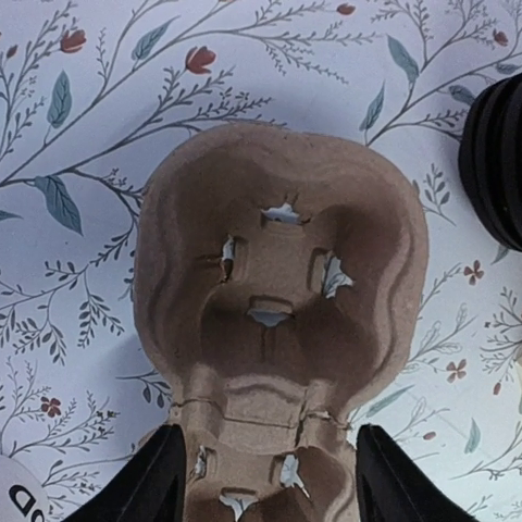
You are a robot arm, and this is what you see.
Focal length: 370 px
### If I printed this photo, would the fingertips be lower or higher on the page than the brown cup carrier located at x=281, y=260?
Lower

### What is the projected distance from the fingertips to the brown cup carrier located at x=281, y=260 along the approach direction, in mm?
About 89 millimeters

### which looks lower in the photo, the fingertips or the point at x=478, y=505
The point at x=478, y=505

